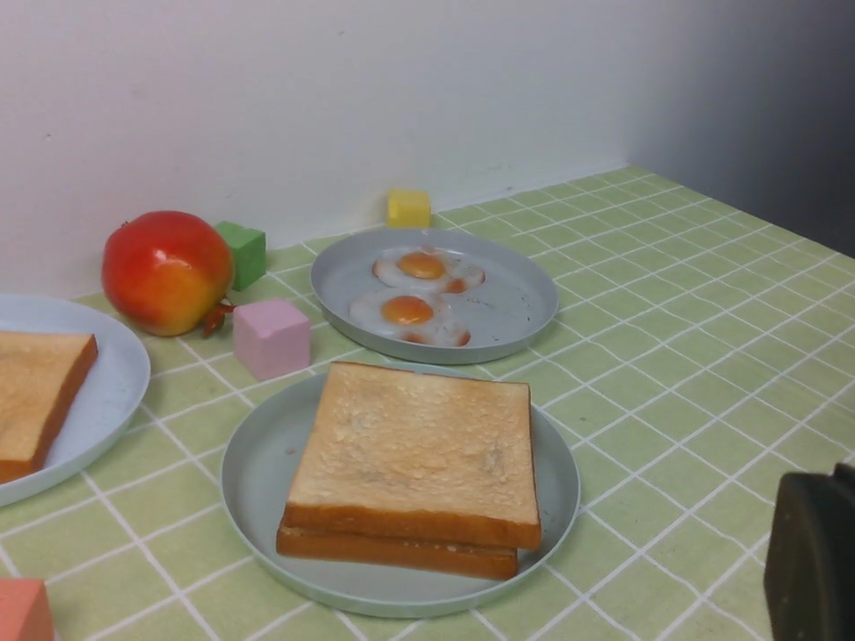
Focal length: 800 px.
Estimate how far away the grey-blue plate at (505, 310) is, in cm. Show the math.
True size ≈ 18.1 cm
Opposite edges: (317, 296), (557, 296)
Size in pixels = 557 - 317 = 240 px
Distance from the camera = focal length * true size / size in pixels = 800 * 18.1 / 240 = 60.3 cm
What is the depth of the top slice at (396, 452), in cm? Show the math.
True size ≈ 10.8 cm
Opposite edges: (306, 444), (532, 464)
Size in pixels = sqrt((532 - 306)^2 + (464 - 444)^2) = 227 px
Distance from the camera = focal length * true size / size in pixels = 800 * 10.8 / 227 = 38.1 cm
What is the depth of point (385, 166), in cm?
69.6
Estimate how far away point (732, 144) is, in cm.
116.0
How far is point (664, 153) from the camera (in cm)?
103.3
